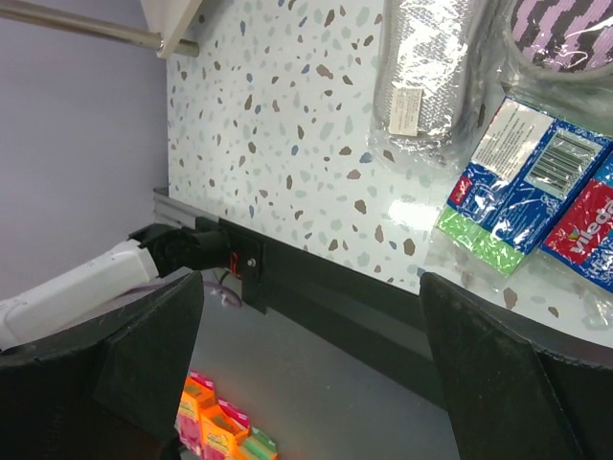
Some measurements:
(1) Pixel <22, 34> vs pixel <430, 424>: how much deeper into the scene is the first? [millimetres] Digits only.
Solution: 188
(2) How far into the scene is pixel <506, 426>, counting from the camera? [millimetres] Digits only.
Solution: 83
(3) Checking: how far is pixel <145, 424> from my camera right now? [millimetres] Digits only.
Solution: 98
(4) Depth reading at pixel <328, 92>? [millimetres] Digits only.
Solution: 458
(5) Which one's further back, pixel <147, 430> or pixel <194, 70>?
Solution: pixel <194, 70>
